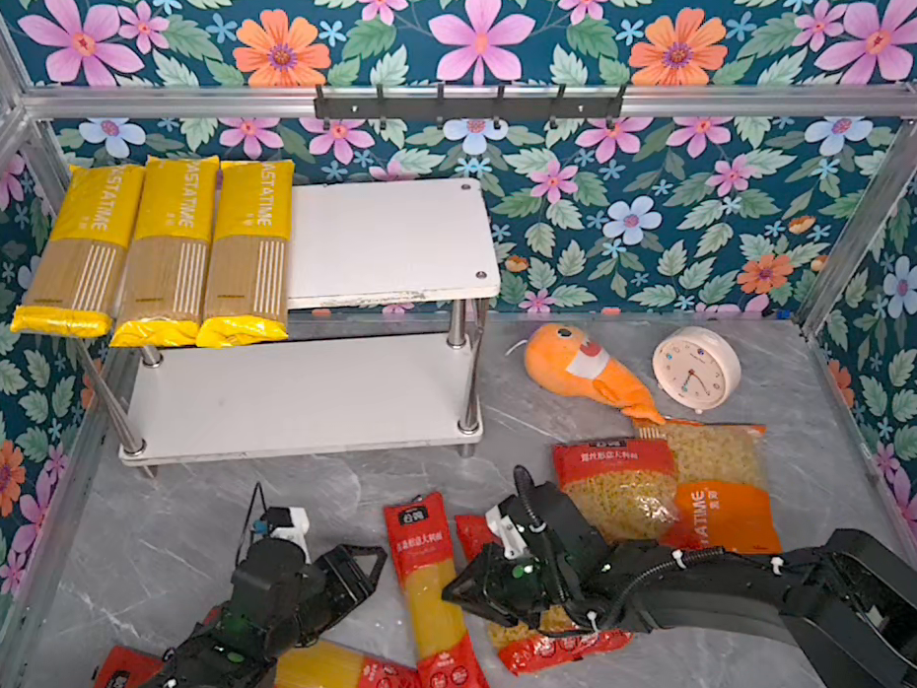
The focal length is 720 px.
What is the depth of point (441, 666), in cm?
83.5
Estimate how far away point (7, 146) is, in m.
0.923
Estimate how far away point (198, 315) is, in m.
0.734
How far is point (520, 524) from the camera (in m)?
0.729
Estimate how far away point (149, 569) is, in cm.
95.8
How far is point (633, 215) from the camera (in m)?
1.114
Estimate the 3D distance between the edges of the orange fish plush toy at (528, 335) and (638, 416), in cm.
19.9
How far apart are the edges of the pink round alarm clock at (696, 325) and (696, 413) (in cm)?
14.0
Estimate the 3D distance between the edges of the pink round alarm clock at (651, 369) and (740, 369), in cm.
13.1
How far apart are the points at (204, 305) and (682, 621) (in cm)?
54.8
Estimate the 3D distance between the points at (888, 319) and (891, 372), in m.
0.079
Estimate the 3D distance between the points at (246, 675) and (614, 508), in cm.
51.6
